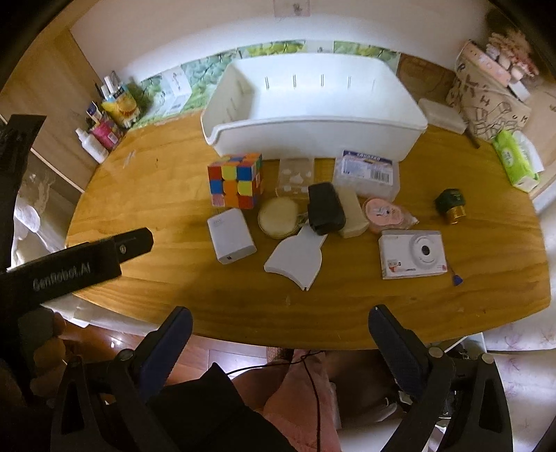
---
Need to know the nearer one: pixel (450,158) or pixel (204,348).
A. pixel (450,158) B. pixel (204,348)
A. pixel (450,158)
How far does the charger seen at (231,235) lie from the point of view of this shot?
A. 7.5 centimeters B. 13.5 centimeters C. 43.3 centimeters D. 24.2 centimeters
D. 24.2 centimeters
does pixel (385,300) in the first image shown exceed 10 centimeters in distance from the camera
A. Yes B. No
A. Yes
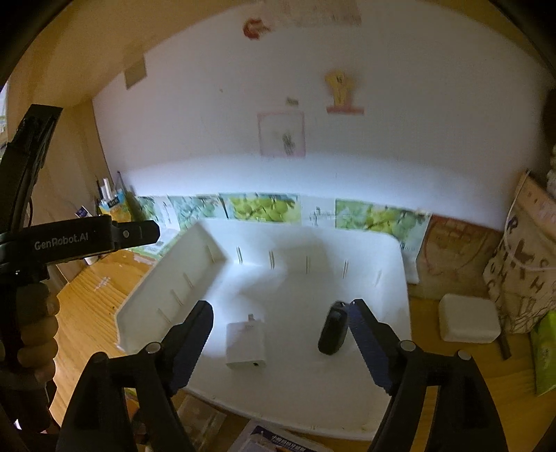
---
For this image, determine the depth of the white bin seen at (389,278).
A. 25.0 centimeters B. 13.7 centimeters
A. 25.0 centimeters
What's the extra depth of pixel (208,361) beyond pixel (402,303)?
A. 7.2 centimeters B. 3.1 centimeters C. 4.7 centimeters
C. 4.7 centimeters
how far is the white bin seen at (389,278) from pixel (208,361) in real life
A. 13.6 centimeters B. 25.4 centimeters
B. 25.4 centimeters
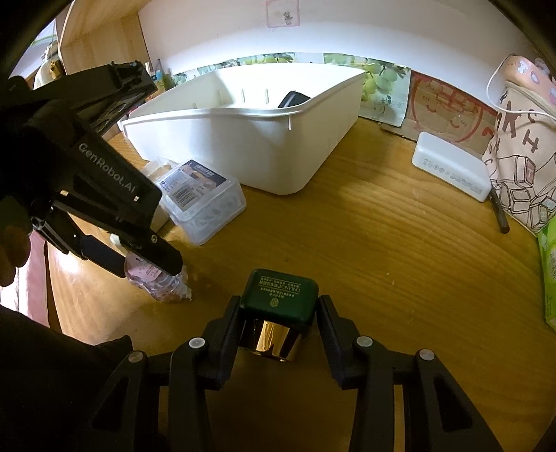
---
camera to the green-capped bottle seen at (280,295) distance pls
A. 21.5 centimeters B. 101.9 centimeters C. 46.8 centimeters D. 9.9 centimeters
D. 9.9 centimeters
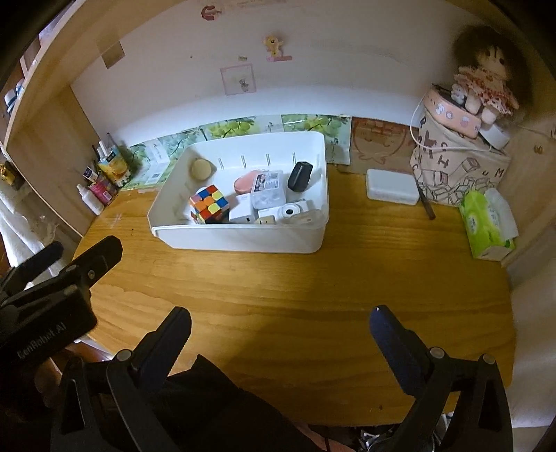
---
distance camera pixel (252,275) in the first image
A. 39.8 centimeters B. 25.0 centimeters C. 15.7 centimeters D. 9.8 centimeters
B. 25.0 centimeters
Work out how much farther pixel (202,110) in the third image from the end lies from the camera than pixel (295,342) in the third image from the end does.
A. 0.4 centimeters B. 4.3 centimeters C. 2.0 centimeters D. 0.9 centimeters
B. 4.3 centimeters
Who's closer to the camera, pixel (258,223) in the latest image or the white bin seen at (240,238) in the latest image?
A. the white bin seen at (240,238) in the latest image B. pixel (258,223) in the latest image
A. the white bin seen at (240,238) in the latest image
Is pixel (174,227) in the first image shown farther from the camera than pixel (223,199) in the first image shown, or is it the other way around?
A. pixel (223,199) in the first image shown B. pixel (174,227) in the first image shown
B. pixel (174,227) in the first image shown
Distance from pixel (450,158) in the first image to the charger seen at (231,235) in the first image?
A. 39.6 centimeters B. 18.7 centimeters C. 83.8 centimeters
A. 39.6 centimeters
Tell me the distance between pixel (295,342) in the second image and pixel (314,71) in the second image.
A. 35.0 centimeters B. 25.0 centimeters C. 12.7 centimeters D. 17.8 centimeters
A. 35.0 centimeters
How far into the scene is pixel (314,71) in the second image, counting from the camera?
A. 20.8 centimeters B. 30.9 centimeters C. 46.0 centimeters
A. 20.8 centimeters
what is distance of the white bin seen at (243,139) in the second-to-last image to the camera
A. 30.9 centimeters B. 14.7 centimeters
B. 14.7 centimeters
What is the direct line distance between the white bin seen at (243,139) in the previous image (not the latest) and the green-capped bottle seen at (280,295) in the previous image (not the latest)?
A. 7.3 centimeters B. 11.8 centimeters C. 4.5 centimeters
B. 11.8 centimeters
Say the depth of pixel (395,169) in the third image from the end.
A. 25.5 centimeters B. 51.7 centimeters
A. 25.5 centimeters
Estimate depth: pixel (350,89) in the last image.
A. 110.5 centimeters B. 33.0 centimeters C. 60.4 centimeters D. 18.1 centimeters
B. 33.0 centimeters
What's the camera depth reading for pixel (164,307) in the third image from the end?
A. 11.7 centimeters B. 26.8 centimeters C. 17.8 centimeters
B. 26.8 centimeters
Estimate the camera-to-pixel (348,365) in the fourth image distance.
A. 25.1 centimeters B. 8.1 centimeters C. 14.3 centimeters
A. 25.1 centimeters
